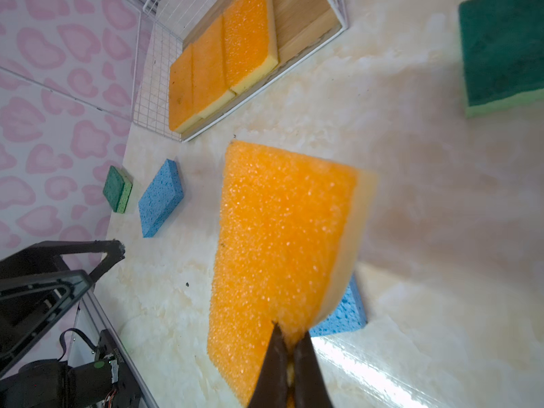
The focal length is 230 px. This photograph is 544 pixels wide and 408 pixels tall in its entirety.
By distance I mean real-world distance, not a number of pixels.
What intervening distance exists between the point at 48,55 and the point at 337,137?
69.4 cm

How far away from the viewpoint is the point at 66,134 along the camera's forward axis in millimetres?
593

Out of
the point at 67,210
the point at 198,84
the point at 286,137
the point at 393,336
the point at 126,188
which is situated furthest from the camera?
the point at 67,210

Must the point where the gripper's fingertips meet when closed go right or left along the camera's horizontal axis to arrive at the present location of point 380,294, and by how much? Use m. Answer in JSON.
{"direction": "right", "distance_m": 0.080}

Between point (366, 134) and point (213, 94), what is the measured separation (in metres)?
0.213

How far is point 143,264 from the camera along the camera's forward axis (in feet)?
1.481

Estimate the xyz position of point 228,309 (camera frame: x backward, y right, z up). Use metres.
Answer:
(-0.114, -0.021, -0.049)

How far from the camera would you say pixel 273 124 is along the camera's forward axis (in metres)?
0.275

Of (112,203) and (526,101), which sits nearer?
(526,101)

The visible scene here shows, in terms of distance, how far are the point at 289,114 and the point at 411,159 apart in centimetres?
14.1

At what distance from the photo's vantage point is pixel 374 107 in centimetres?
19.8

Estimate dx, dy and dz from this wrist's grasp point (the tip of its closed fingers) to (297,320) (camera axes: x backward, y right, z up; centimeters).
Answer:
(1.4, 0.3, 1.3)

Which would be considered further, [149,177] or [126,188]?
[126,188]

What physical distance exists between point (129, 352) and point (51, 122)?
0.517 meters

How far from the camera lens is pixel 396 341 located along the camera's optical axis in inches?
6.40

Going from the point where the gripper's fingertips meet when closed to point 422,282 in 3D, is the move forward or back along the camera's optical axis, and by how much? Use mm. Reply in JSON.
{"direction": "forward", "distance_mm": 63}

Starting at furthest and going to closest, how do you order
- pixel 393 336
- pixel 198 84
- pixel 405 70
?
pixel 198 84 > pixel 405 70 > pixel 393 336

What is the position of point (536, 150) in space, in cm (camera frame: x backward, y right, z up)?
(-12.8, 16.2, 3.1)

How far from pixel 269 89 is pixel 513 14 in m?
0.221

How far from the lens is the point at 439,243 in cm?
15.3

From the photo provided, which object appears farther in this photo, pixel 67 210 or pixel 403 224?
pixel 67 210

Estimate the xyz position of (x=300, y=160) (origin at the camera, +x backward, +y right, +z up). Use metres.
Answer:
(-0.081, 0.011, 0.014)

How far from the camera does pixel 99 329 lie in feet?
1.795

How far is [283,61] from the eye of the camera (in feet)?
0.851

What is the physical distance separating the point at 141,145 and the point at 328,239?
578 mm

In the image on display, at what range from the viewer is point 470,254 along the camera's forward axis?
0.142 m

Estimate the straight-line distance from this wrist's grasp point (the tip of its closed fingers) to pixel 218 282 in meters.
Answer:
0.046
